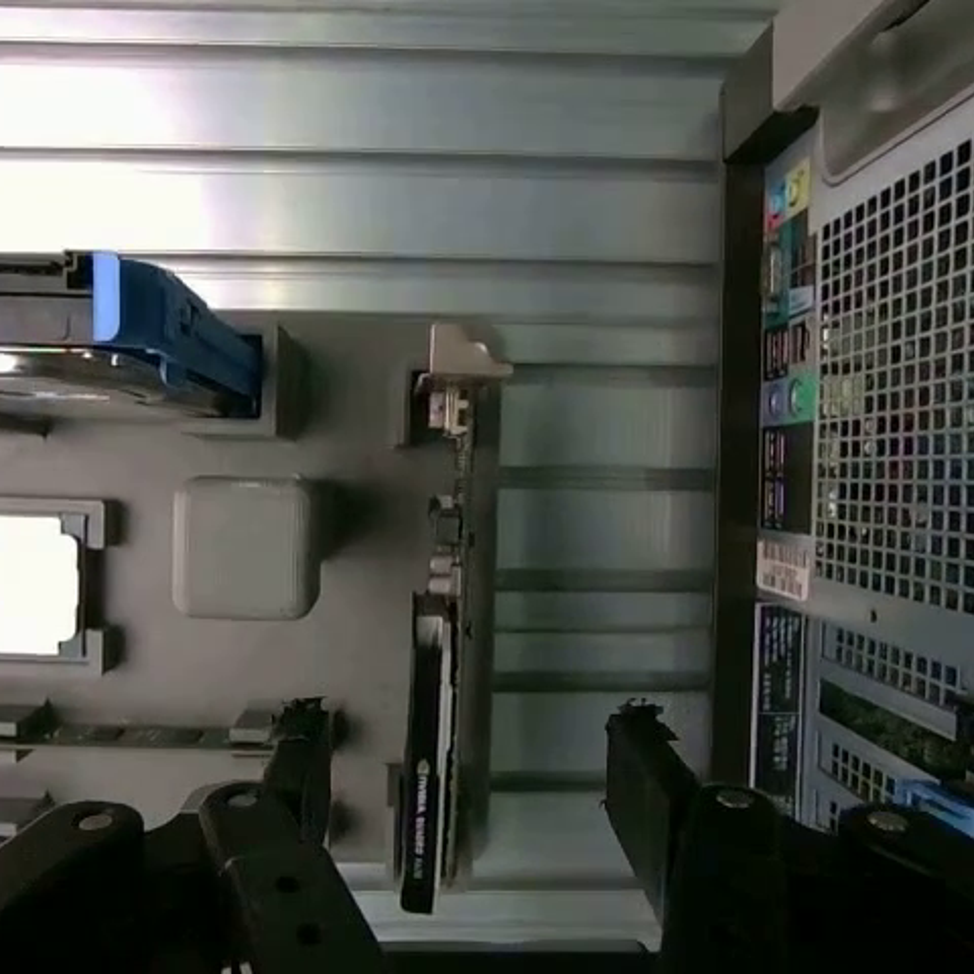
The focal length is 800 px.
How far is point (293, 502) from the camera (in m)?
0.162
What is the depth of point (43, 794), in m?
0.300
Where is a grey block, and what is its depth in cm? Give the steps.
Position in the image: (248, 550)
Edge pixels: (173, 548), (317, 548)
Size in the image = 317 − 173 = 144 px
True size ≈ 2.9 cm
Depth = focal length × true size ÷ size in the image = 800 × 2.9 ÷ 144 = 16.1 cm
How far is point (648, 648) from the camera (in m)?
0.308
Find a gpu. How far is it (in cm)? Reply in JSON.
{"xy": [431, 753], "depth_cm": 22.9}
